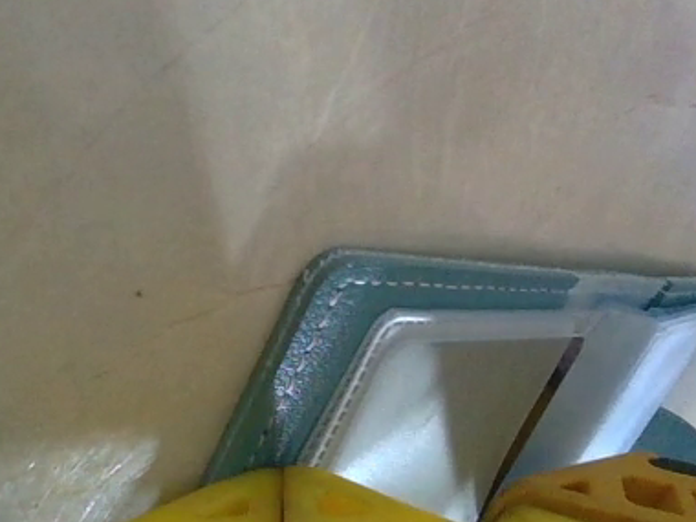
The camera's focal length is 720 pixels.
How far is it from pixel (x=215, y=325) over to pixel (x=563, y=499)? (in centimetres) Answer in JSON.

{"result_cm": 8.8}

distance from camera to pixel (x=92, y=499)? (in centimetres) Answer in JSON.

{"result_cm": 7.5}

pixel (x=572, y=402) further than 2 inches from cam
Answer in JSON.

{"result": true}

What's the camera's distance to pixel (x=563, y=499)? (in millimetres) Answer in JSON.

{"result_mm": 135}

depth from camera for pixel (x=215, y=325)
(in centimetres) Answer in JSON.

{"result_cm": 7.3}

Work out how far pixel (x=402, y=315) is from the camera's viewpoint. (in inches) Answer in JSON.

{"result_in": 3.5}

